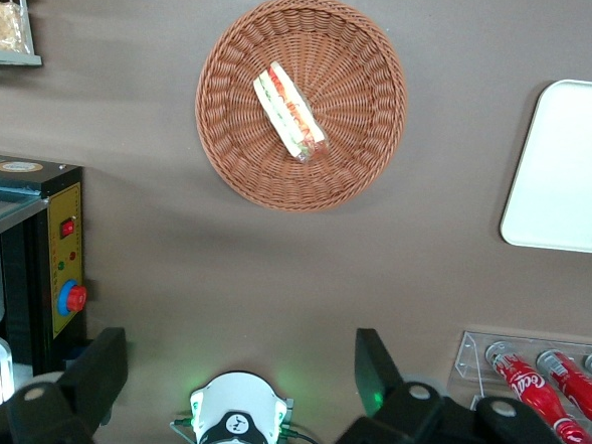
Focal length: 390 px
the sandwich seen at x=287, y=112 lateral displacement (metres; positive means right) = +0.03
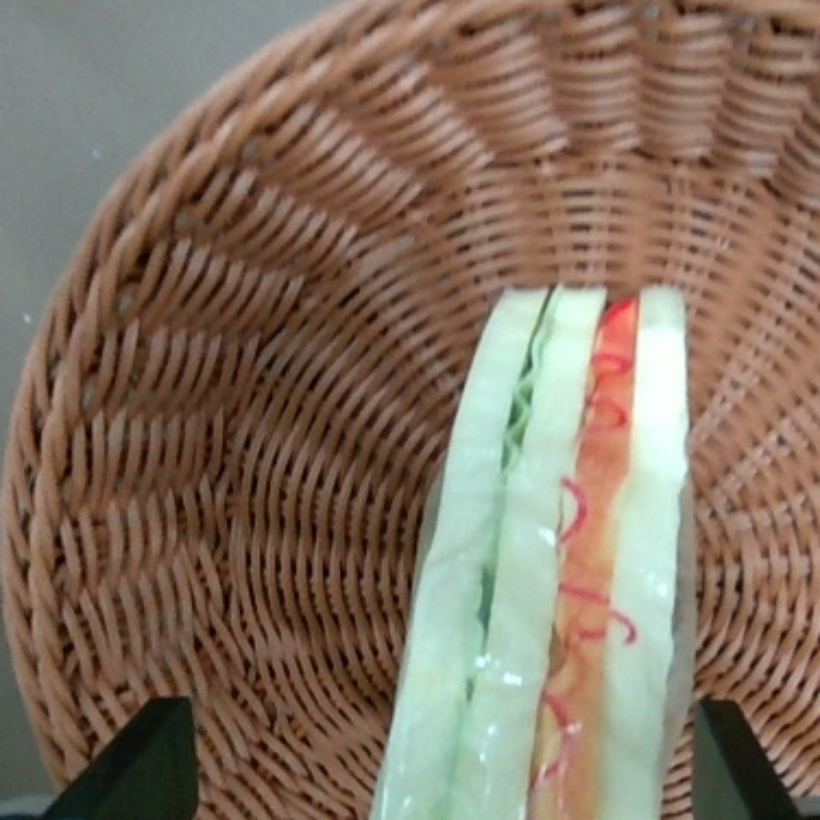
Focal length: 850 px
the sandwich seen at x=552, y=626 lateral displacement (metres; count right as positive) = +0.02
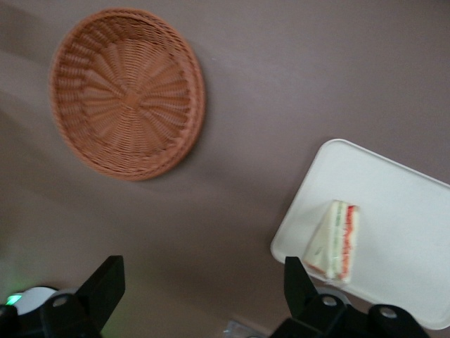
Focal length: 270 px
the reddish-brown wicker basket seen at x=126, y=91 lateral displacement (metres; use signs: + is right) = -0.18
